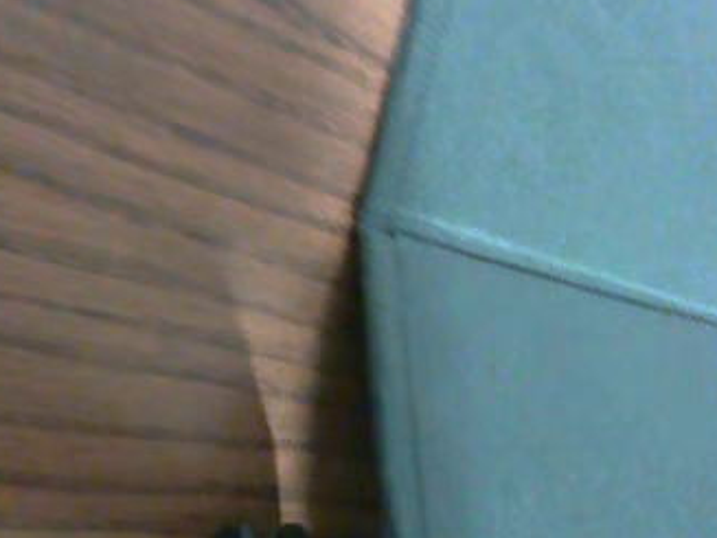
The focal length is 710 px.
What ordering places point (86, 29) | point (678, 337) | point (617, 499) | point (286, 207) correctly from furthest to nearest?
point (678, 337) > point (617, 499) > point (286, 207) > point (86, 29)

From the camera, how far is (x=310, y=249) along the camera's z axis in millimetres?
98

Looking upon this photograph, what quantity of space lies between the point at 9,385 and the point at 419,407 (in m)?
0.05

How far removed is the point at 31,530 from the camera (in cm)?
7.7

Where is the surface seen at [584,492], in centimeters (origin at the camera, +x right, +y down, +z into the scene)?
(3.6, 3.6, 11.9)

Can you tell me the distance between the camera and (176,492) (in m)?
0.09

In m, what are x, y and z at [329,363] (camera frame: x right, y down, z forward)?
(-0.004, 0.014, 0.103)

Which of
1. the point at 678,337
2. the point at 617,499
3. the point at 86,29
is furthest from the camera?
the point at 678,337

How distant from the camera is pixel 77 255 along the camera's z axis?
76 millimetres

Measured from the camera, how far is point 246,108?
88 mm

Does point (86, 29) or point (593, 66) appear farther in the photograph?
point (593, 66)

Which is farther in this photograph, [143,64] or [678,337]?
[678,337]

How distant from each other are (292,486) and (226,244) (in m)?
0.04

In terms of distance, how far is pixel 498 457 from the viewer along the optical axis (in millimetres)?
106

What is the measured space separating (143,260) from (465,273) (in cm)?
5.1

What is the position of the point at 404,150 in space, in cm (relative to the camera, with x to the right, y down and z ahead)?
(0.6, -1.7, 10.4)

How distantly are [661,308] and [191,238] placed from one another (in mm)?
109

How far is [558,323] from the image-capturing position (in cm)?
12.7

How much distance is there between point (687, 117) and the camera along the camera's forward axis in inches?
5.98

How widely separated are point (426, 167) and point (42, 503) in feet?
0.23

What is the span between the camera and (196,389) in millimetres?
89

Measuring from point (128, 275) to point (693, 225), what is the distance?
0.13m

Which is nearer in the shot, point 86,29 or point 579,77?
point 86,29
